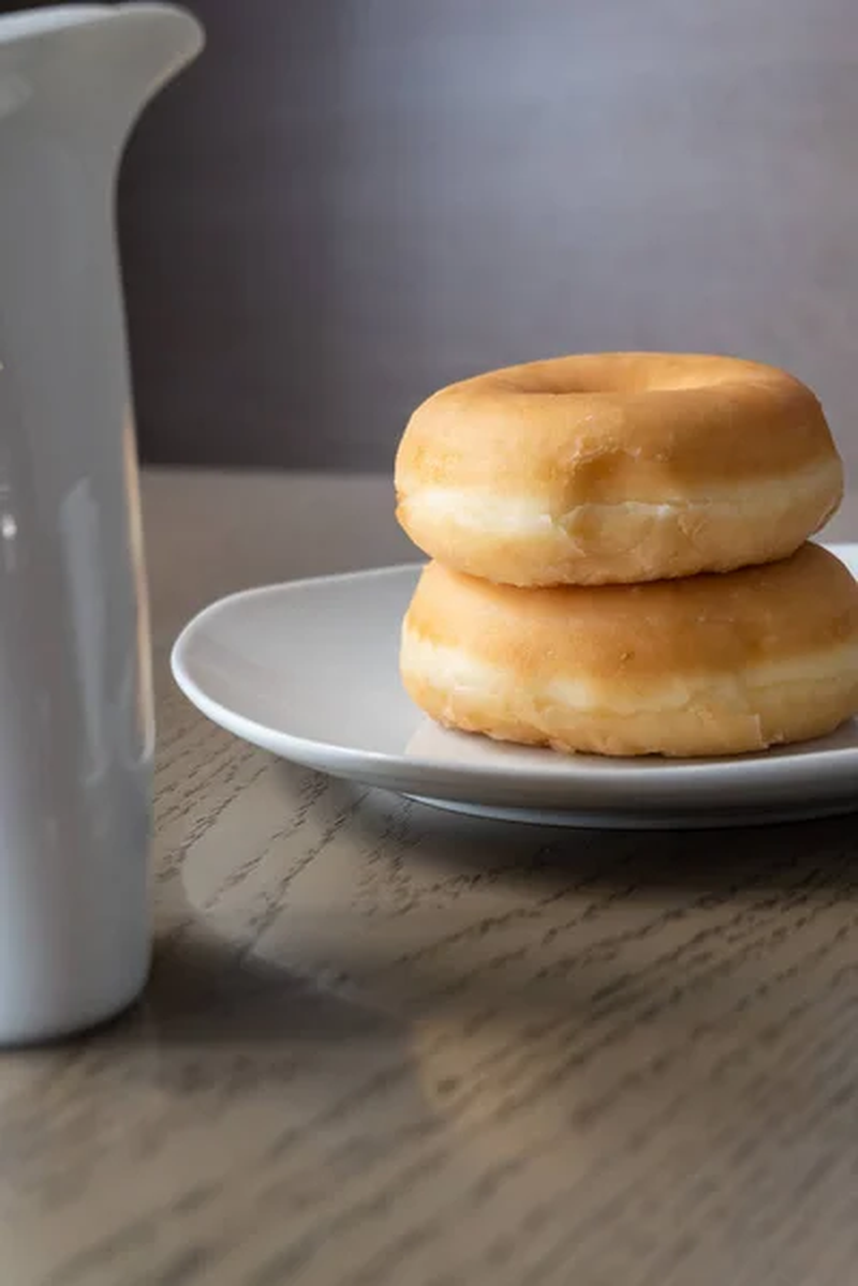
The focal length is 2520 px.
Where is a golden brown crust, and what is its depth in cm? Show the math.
Position in the image: (616, 470)
Edges: (397, 479), (835, 457)
Apparent span = √((835 − 397)² + (479 − 457)²) = 439 px
True span ≈ 9.0 cm
Depth = focal length × true span / apparent span = 2520 × 9.0 / 439 = 51.7 cm
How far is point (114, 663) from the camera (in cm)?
41.9
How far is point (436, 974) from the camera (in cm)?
44.8
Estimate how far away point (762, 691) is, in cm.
51.6
